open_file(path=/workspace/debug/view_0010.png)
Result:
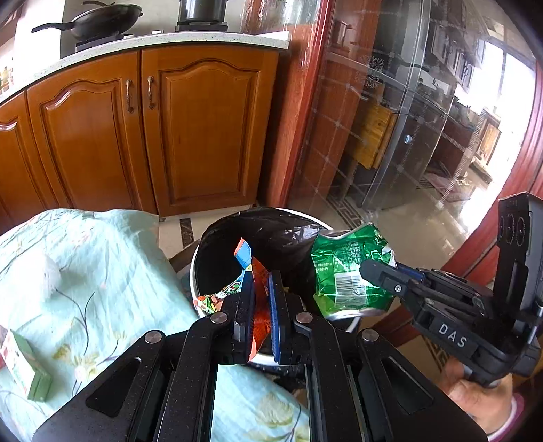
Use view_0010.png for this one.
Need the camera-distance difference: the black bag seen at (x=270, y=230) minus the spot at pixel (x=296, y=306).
215 mm
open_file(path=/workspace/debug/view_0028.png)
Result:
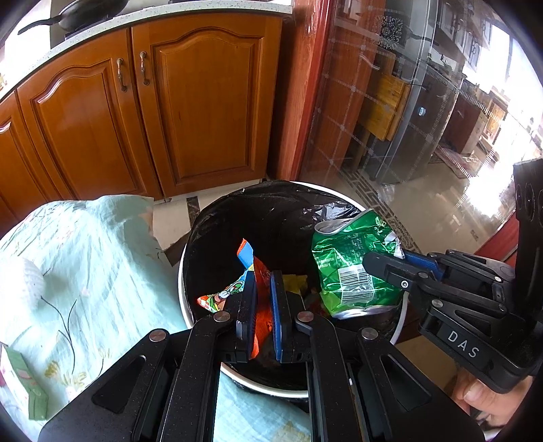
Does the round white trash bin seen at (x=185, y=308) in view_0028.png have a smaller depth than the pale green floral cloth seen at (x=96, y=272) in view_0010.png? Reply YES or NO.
YES
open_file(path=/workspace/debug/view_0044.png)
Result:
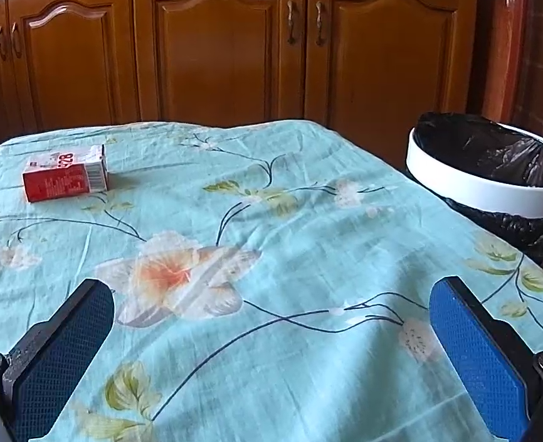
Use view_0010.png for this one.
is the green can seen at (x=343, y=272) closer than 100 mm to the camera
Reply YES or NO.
NO
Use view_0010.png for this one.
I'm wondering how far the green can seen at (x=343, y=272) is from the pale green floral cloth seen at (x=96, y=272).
284 mm
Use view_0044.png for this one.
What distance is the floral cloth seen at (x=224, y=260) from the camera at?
260 mm
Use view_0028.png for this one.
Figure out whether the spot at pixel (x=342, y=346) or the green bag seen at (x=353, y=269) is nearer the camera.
the spot at pixel (x=342, y=346)
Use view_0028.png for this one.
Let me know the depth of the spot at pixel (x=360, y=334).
65 mm
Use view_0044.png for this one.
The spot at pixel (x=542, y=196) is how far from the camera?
273 mm
